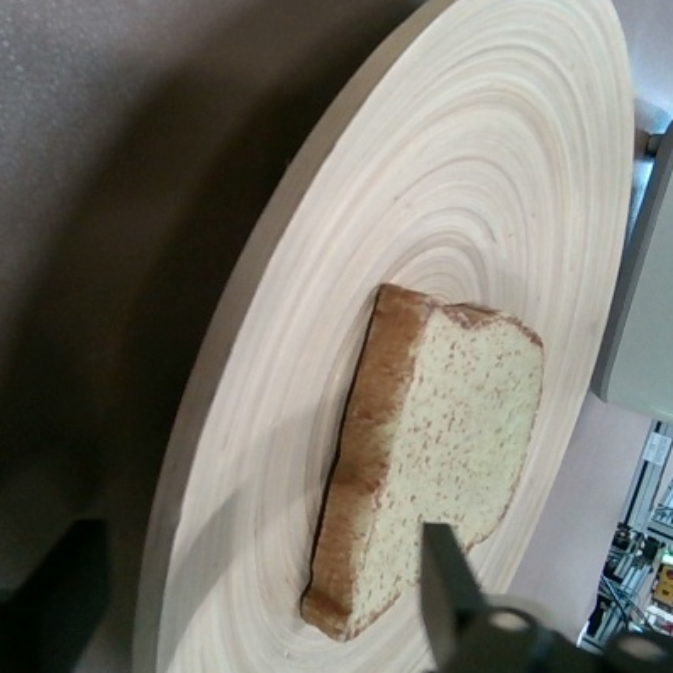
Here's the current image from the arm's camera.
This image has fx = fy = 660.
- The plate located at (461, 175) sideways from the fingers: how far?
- Probably 6.3 centimeters to the right.
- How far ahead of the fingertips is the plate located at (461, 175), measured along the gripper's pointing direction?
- I'd say 6.4 centimeters.
